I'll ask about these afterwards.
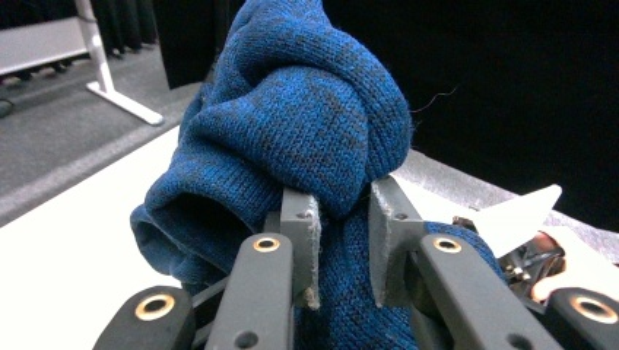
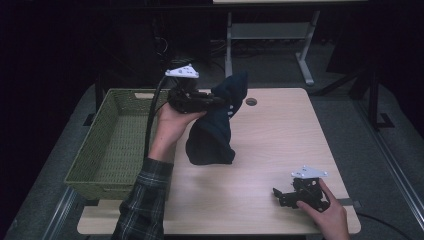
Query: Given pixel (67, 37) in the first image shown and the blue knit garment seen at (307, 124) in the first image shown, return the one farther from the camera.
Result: pixel (67, 37) in the first image shown
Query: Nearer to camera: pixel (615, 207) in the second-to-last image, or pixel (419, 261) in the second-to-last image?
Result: pixel (419, 261) in the second-to-last image
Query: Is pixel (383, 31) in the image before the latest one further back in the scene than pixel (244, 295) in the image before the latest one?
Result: yep
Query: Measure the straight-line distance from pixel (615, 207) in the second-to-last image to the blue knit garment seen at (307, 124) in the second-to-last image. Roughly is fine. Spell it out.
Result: fifty-three inches
